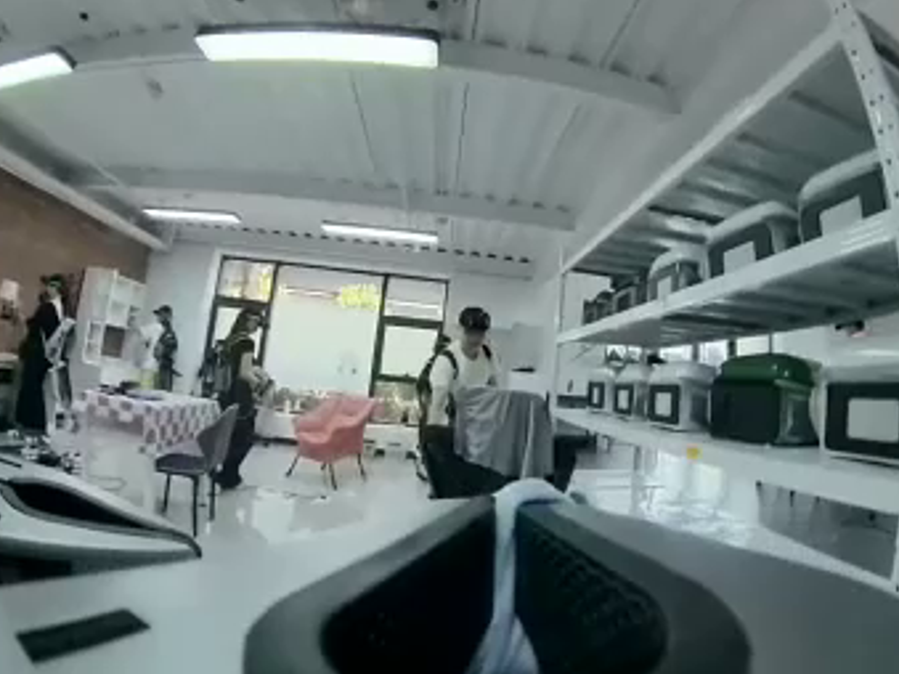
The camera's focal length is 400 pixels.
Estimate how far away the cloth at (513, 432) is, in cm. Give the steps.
Actual span: about 28.2 cm
Edge pixels: (454, 432), (550, 432)
Apparent span = 550 - 454 = 96 px
Depth = focal length * actual span / apparent span = 400 * 28.2 / 96 = 117.5 cm
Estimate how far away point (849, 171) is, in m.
0.671
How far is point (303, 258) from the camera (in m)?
4.639
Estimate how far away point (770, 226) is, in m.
0.917
